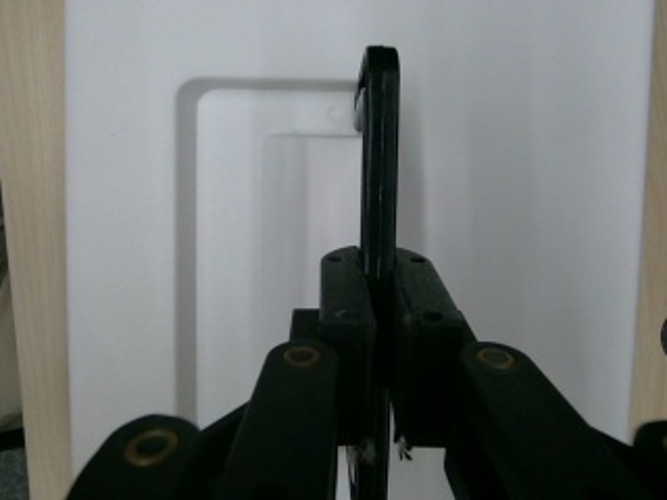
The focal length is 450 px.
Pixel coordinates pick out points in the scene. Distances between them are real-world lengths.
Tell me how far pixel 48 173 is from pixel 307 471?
331mm

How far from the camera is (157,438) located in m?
0.056

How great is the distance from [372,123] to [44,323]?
0.309 m

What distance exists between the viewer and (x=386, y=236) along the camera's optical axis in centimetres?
9.4

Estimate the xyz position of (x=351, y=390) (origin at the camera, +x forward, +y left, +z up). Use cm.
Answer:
(7.7, -0.3, -2.4)

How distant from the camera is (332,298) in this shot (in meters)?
0.085

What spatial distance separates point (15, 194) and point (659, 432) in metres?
0.362

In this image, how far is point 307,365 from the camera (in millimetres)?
69

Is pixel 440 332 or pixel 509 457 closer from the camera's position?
pixel 509 457

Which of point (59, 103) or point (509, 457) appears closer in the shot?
point (509, 457)

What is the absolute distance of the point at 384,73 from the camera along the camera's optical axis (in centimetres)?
9.0

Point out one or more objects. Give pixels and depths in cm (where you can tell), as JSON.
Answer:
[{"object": "lid", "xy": [530, 157]}, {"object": "raised handle", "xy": [380, 157], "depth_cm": 9.2}]

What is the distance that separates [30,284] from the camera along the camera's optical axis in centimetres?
30.6

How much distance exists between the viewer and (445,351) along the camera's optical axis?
0.247 ft

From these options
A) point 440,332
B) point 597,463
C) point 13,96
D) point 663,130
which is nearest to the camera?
point 597,463

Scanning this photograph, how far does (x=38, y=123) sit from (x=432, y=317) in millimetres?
330

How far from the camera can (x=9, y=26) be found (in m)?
0.302

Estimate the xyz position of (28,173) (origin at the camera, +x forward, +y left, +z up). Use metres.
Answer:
(0.305, 0.209, 0.052)
